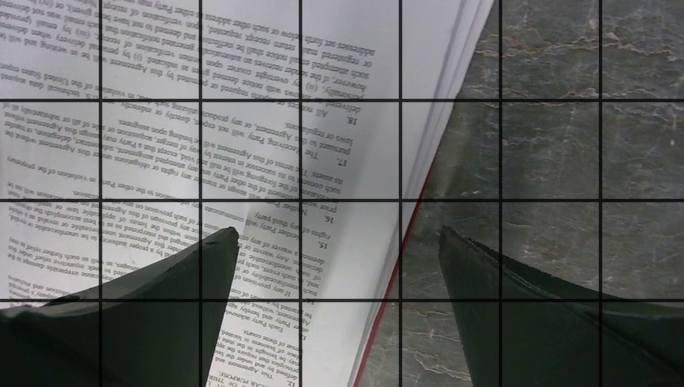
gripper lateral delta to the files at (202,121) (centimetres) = 6.0 left
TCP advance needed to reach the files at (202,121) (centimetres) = 4.2
